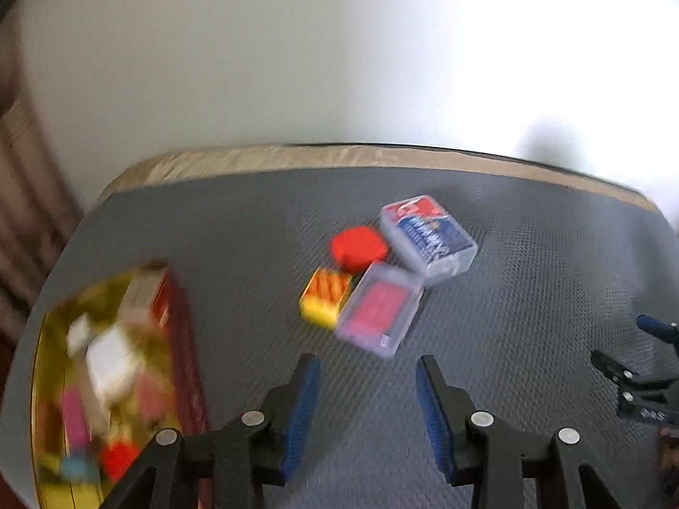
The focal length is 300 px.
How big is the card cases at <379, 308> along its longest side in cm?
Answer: 8
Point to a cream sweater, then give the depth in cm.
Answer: Not in this picture
